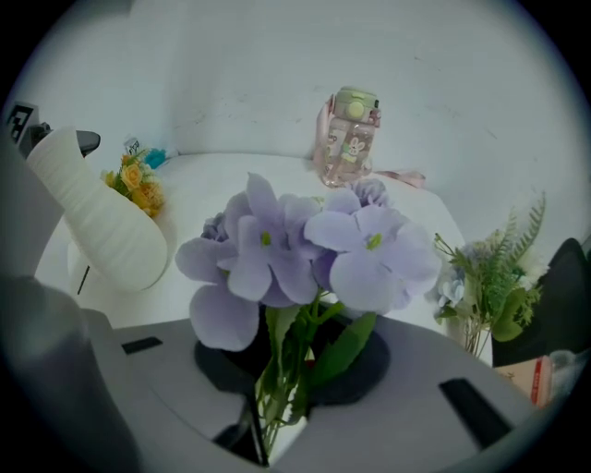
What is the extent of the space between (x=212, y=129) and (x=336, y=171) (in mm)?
441

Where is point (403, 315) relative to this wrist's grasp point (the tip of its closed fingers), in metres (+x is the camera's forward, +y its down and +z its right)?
(0.029, 0.049, 0.140)

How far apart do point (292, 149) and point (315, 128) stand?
8.9cm

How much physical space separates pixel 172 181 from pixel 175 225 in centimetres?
22.4

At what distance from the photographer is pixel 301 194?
259 mm

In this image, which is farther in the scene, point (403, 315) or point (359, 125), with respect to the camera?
point (359, 125)

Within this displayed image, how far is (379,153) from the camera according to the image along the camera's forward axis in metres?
0.31

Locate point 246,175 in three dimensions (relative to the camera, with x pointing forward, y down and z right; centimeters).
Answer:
(30.5, -13.9, -12.0)

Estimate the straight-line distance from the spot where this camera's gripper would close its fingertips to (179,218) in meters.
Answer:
0.25

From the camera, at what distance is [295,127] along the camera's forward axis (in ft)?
1.05

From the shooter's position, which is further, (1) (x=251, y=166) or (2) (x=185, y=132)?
(2) (x=185, y=132)

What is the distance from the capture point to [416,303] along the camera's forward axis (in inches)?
5.57

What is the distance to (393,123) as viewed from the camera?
0.789 feet

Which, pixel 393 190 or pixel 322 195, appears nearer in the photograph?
pixel 322 195

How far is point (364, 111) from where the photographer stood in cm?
15.1

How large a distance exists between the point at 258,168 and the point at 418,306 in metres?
0.41

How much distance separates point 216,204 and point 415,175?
493mm

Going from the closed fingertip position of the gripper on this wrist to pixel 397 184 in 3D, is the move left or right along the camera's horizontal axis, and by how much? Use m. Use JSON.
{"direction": "right", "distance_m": 0.274}

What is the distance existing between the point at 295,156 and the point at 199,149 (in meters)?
0.39

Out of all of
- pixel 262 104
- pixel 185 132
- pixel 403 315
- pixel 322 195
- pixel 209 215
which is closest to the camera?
pixel 403 315

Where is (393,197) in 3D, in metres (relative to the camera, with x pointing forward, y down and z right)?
(0.272, -0.082, 0.217)

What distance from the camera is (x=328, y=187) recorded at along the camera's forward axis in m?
0.28

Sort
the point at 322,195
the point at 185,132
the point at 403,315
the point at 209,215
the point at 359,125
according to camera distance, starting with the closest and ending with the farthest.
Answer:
the point at 403,315, the point at 359,125, the point at 209,215, the point at 322,195, the point at 185,132

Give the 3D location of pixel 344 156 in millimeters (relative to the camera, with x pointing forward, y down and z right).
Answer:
(214, -131, 81)

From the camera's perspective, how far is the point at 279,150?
1.256 ft

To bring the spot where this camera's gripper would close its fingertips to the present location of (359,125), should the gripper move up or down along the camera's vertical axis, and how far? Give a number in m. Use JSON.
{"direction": "up", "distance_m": 0.218}

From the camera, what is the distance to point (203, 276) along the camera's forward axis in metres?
0.06
